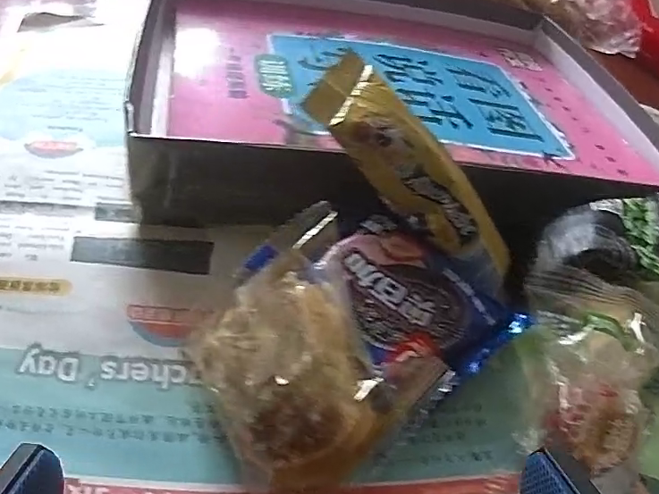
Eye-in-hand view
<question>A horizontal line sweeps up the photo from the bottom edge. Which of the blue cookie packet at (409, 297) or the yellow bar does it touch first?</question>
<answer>the blue cookie packet</answer>
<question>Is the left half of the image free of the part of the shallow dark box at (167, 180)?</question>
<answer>no</answer>
